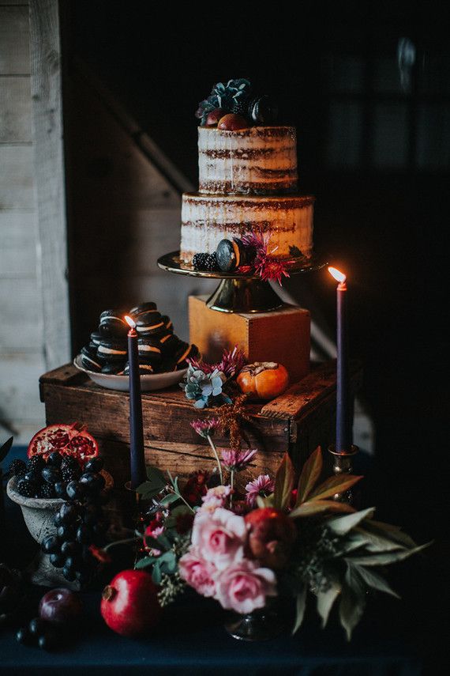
> The gold cake stand and the floral arrangement at (x=267, y=537): which is further from the camera?
A: the floral arrangement
B: the gold cake stand
B: the gold cake stand
> How far apart are the floral arrangement at (x=267, y=537) and the purple taper candle at (x=343, y=368) in real space, point to point?
A: 0.40 meters
B: 0.96 meters
C: 0.26 meters
D: 0.62 meters
C: 0.26 meters
> How far is the wooden crate at (x=177, y=413) away from the gold cake stand at (x=241, y=284)?
A: 0.24 meters
B: 0.12 meters
C: 0.06 meters
A: 0.24 meters
> Could you estimate how far the surface at (x=159, y=38) is from the camera?
A: 2.07 meters
B: 1.28 meters
A: 2.07 meters
> Range to the wooden crate at (x=177, y=413)?
A: 1.77 meters
B: 3.80 meters
A: 1.77 meters
> Find the depth of the two-tier naked cake.
A: 6.00 meters
B: 1.74 meters
C: 3.24 meters
B: 1.74 meters
